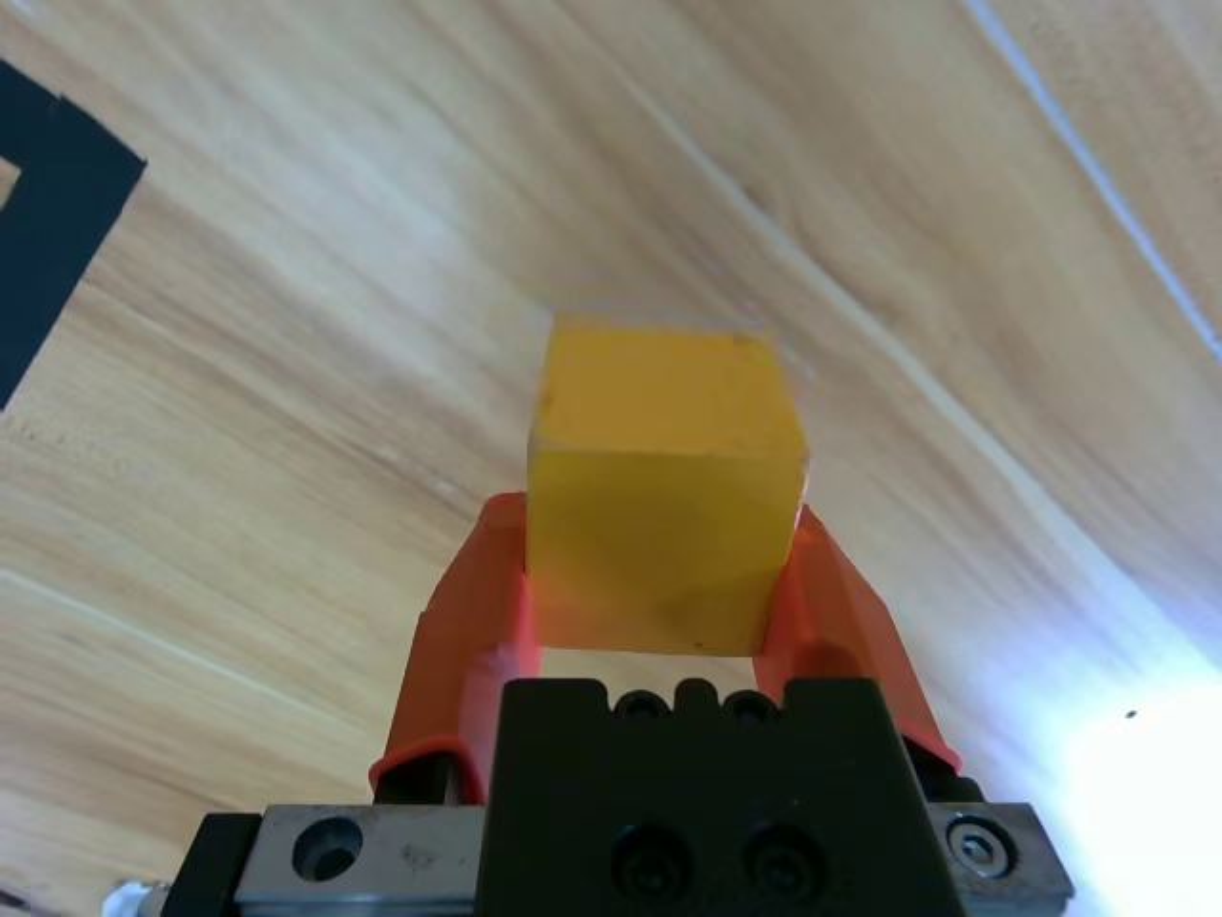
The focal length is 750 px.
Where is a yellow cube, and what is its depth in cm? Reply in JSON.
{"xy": [665, 478], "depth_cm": 11.2}
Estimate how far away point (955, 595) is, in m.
0.27
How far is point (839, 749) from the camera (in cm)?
7.5
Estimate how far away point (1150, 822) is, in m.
0.36
